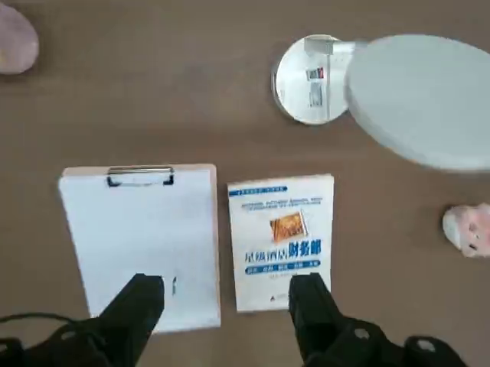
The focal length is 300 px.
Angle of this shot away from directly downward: 19 deg
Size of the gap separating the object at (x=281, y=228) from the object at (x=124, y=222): 1.9 cm
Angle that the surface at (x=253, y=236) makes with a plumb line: 88 deg
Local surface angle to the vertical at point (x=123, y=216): 89 deg
